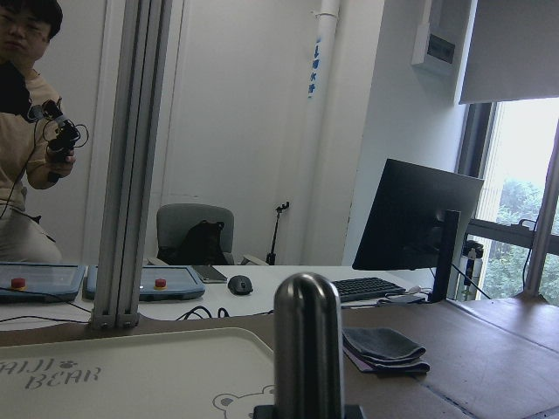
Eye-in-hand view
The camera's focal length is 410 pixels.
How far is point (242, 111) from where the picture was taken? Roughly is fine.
287 cm.
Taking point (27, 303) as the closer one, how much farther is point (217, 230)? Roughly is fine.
That's about 120 cm.
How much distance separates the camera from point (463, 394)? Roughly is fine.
About 58 cm.
